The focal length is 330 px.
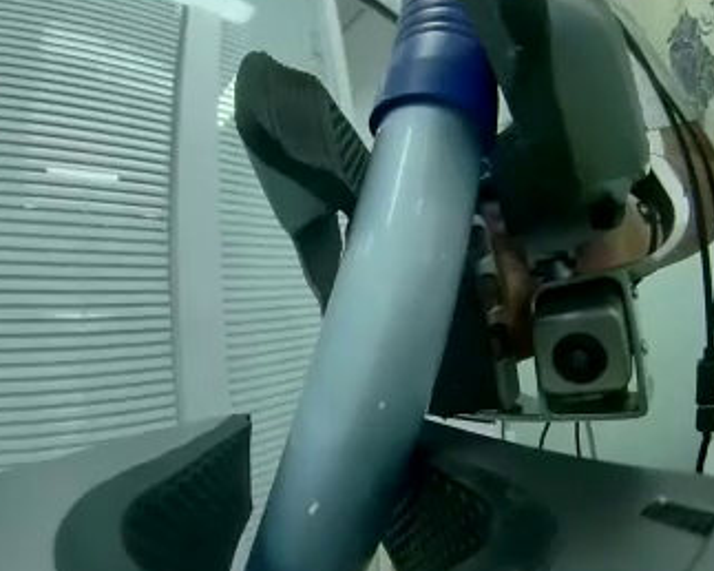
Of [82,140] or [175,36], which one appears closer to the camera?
[82,140]

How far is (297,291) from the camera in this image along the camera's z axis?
772mm

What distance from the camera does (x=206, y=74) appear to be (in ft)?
2.031

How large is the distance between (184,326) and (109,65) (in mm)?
565

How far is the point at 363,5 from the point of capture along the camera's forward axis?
4.070 ft

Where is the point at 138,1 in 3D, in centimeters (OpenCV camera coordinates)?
(-48.9, -66.6, 50.7)

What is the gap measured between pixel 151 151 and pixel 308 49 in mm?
637

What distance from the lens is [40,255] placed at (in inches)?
15.57

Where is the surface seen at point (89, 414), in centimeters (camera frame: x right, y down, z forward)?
(-43.0, 23.0, 43.4)

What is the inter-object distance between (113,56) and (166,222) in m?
0.389

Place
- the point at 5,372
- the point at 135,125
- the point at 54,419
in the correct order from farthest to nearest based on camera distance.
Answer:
1. the point at 135,125
2. the point at 54,419
3. the point at 5,372

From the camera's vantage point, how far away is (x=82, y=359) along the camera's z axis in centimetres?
43.6

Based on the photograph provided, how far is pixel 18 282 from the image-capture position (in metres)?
0.368

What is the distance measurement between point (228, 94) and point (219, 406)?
2.285ft

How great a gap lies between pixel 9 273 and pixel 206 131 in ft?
1.552

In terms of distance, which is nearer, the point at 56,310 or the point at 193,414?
the point at 56,310

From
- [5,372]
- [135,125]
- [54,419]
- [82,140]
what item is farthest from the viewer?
[135,125]

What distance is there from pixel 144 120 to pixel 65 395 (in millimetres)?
540

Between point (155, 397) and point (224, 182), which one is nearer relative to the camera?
point (155, 397)

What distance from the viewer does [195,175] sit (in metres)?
0.594

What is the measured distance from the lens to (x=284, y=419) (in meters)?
0.714

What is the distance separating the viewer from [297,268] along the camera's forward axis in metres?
0.777

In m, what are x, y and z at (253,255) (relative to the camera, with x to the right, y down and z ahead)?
(-0.223, -0.063, 0.692)
